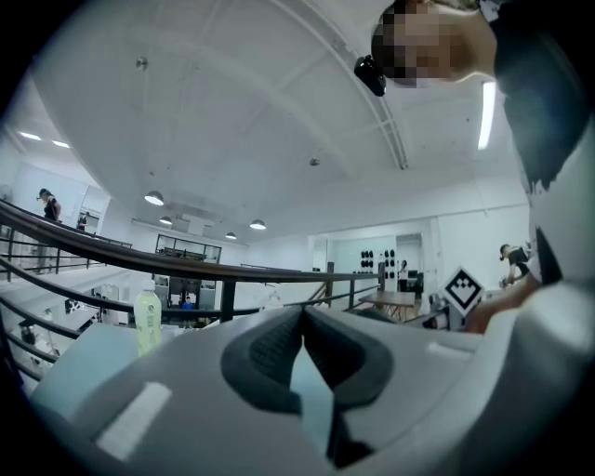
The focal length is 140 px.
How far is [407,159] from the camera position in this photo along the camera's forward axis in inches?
99.43

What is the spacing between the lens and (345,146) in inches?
110.44

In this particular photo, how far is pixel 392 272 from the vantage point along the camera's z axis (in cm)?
441.0

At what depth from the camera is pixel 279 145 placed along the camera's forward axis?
9.662ft

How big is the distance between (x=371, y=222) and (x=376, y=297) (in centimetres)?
211.3

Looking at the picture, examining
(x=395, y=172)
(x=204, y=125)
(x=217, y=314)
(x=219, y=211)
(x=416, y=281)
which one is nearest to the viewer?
(x=217, y=314)

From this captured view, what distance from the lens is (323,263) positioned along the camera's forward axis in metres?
5.823

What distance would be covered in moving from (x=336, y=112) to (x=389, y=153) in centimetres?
161.7

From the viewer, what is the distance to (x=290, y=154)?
3230mm

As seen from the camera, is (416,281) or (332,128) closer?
(332,128)

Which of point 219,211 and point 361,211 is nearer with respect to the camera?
point 361,211

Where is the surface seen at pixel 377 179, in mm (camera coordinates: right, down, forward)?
(1992, -1518, 3293)

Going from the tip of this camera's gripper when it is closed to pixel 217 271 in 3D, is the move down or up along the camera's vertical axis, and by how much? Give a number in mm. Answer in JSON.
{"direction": "down", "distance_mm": 104}

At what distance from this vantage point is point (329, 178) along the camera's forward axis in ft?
13.218

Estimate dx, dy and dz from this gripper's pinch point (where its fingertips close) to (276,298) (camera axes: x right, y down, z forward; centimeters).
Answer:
(-10.1, 17.1, 37.2)

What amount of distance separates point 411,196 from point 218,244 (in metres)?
8.555

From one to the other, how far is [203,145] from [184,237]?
5.392 metres

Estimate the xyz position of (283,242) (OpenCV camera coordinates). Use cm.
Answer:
(-79.9, 20.1, 582.7)

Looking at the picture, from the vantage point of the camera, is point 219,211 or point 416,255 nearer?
point 416,255

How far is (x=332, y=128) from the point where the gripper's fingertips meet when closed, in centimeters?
329.8

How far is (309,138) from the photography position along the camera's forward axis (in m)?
2.638

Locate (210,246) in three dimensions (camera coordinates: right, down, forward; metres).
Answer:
(-5.152, 0.532, 7.081)

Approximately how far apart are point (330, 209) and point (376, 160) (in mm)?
1862

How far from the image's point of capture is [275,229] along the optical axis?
19.004 ft

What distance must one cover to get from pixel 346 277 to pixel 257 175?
156.32 inches

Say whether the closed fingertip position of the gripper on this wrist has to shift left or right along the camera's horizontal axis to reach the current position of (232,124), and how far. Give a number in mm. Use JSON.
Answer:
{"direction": "left", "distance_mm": 1467}

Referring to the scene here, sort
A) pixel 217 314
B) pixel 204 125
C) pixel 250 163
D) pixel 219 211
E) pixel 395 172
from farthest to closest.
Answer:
pixel 219 211 > pixel 250 163 > pixel 395 172 > pixel 204 125 > pixel 217 314
